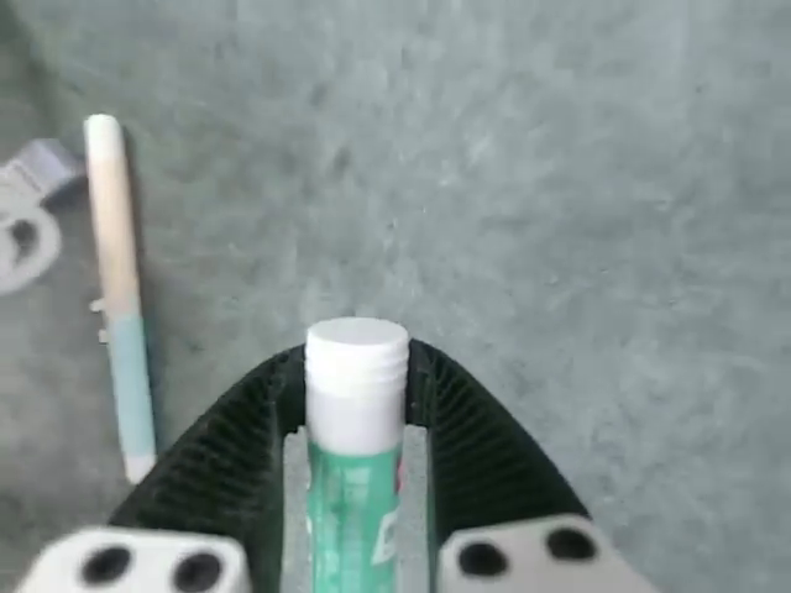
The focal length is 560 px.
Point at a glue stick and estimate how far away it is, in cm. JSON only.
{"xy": [355, 355], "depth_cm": 11.8}
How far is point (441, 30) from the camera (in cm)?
19.2
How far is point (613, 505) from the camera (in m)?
0.232
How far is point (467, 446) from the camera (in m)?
0.101
